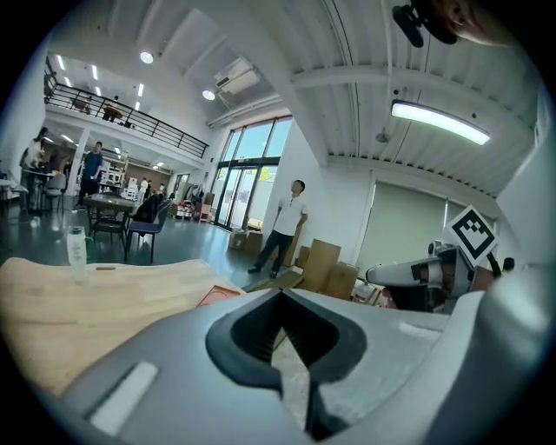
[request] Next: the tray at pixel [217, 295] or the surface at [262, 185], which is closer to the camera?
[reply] tray at pixel [217, 295]
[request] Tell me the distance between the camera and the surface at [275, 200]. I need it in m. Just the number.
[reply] 3.25
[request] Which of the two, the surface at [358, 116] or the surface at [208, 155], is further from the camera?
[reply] surface at [208, 155]
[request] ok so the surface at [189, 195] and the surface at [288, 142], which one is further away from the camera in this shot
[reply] surface at [189, 195]
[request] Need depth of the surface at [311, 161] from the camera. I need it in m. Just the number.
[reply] 2.89
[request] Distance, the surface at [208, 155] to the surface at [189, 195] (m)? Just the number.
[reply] 2.09
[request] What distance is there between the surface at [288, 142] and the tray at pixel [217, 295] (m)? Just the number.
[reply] 3.73
